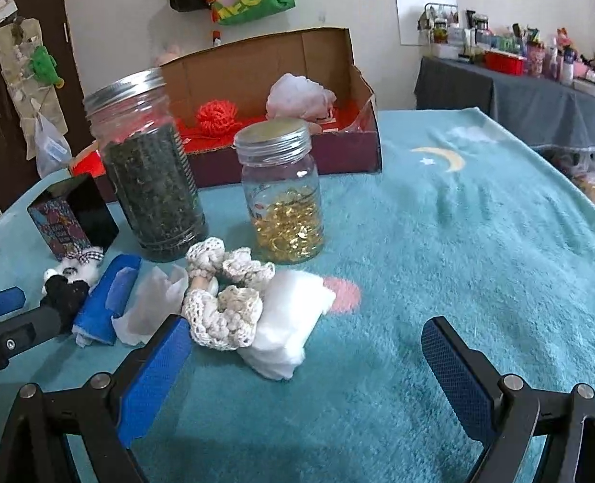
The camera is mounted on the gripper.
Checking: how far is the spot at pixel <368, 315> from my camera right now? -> Depth: 13.9 centimetres.
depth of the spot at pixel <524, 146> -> It's roughly 26.5 centimetres from the lens.
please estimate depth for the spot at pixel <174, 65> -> Its depth is about 42.2 centimetres.
